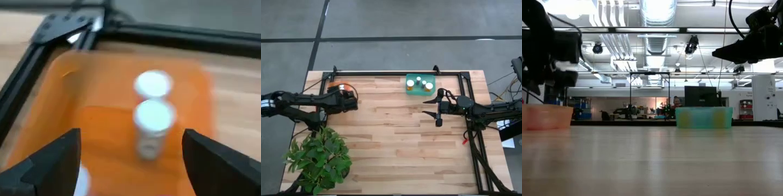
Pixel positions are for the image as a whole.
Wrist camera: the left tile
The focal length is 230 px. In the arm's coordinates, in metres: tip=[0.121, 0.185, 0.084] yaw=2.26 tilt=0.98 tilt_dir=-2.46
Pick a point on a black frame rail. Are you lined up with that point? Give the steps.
Black frame rail: pixel (68, 23)
Spot straight below the gripper: (123, 190)
Gap right in the image: about -0.064 m
Gap up in the image: about 0.196 m
Image right, in the arm's axes = (cos(yaw), sin(yaw)) = (cos(2.26), sin(2.26)) = (-0.636, 0.772)
Image up, in the arm's axes = (-sin(yaw), cos(yaw)) = (-0.772, -0.636)
Move = gap right * image right + gap up * image up = -0.064 * (-0.636, 0.772) + 0.196 * (-0.772, -0.636) = (-0.111, -0.174) m
Target = tip + move = (0.121, 0.185) + (-0.111, -0.174) = (0.010, 0.011) m
Length of the move = sqrt((-0.111)^2 + (-0.174)^2) = 0.206 m
Lined up (within 0.02 m)? 0.206 >= 0.02, so no
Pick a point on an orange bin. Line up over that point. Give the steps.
Orange bin: pixel (95, 125)
Spot straight below the gripper: (123, 190)
Gap right in the image: about -0.026 m
Gap up in the image: about 0.063 m
Image right, in the arm's axes = (cos(yaw), sin(yaw)) = (cos(2.26), sin(2.26)) = (-0.636, 0.772)
Image up, in the arm's axes = (-sin(yaw), cos(yaw)) = (-0.772, -0.636)
Move = gap right * image right + gap up * image up = -0.026 * (-0.636, 0.772) + 0.063 * (-0.772, -0.636) = (-0.032, -0.060) m
Target = tip + move = (0.121, 0.185) + (-0.032, -0.060) = (0.089, 0.125) m
Length of the move = sqrt((-0.032)^2 + (-0.060)^2) = 0.068 m
Lined up to begin with (within 0.02 m)? 0.068 >= 0.02, so no
